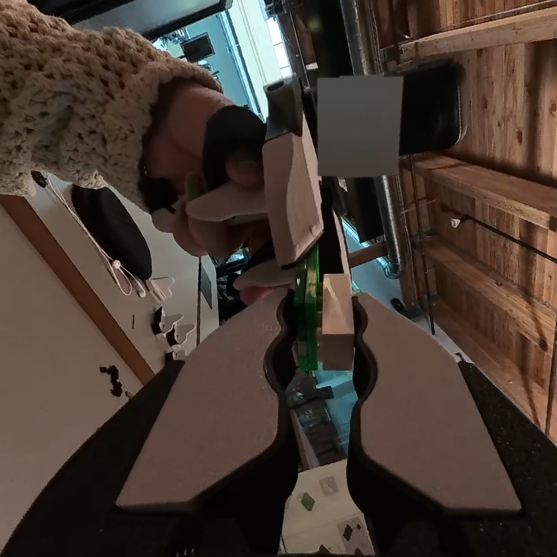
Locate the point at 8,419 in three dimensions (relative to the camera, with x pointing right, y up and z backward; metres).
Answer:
(-0.272, -0.147, -0.410)

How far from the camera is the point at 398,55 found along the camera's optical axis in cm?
424.9

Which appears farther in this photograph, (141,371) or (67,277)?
(141,371)

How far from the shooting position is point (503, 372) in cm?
451.8

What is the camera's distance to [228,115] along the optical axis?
191mm

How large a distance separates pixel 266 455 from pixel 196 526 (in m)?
0.016

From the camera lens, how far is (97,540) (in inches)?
2.23

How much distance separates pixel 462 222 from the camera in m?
4.587

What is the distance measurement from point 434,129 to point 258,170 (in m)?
0.119

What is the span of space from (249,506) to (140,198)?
21.8 centimetres

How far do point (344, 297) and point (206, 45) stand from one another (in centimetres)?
497.2

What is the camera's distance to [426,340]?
0.314 ft

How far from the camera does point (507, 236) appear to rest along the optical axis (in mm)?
3932

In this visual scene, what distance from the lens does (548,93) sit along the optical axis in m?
2.924

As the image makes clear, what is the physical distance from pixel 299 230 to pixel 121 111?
0.487 feet

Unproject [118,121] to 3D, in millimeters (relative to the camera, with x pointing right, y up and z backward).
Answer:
(-83, 82, -227)

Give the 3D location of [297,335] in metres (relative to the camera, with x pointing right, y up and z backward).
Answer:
(0.007, -0.018, -0.117)

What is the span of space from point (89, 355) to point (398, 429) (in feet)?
2.030

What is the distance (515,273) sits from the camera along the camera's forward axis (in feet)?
13.074
